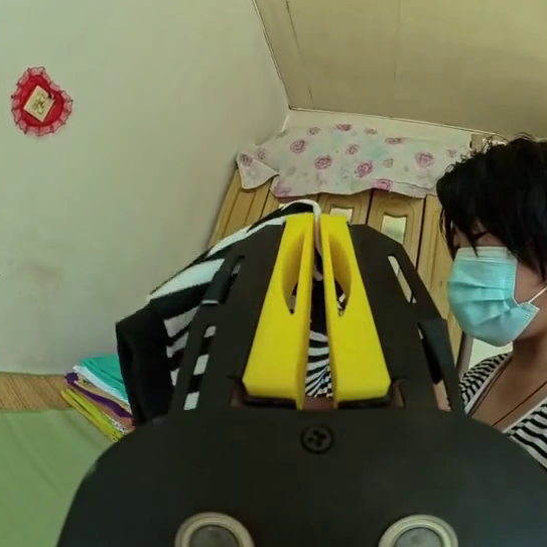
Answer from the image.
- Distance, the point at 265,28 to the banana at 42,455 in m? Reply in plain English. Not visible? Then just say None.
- None
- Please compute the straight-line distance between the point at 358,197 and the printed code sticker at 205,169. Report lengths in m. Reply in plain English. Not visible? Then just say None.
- None
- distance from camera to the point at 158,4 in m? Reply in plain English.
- The point at 158,4 appears at a camera distance of 1.07 m.
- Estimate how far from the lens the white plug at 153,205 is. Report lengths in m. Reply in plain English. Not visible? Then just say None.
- None
